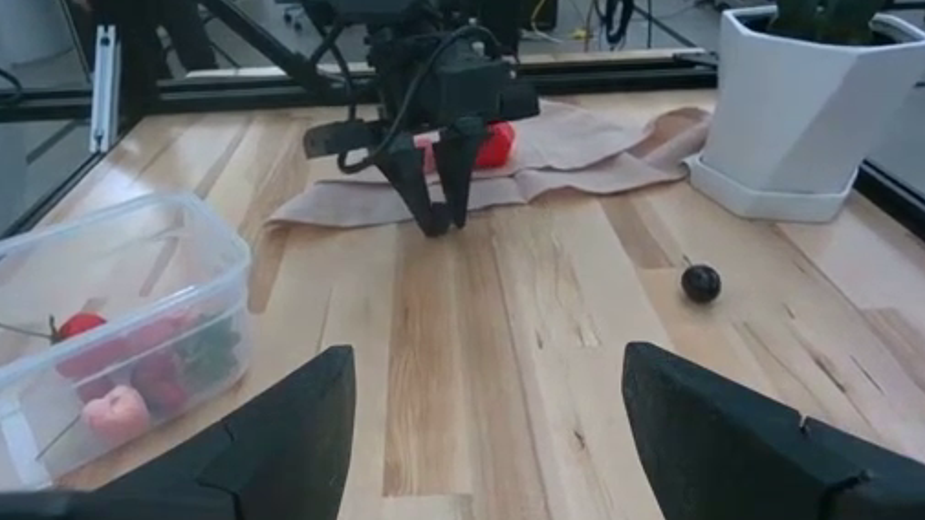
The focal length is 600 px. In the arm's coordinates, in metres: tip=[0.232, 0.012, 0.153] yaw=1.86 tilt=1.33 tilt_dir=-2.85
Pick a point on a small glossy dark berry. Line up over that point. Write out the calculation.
Small glossy dark berry: at (698, 279)
Going straight down, the gripper lands: below the picture
Gap right in the picture ~ 0.165 m
Gap up in the picture ~ 0.243 m
Picture right, in the arm's axes = (cos(yaw), sin(yaw)) = (cos(1.86), sin(1.86)) = (-0.285, 0.958)
Picture up, in the arm's axes = (-sin(yaw), cos(yaw)) = (-0.958, -0.285)
Move = gap right * picture right + gap up * picture up = 0.165 * (-0.285, 0.958) + 0.243 * (-0.958, -0.285) = (-0.280, 0.089) m
Goal = tip + move = (0.232, 0.012) + (-0.280, 0.089) = (-0.048, 0.101) m
Distance to move = sqrt((-0.280)**2 + 0.089**2) = 0.294 m
Lined up before the move (within 0.02 m)? 0.294 >= 0.02, so no
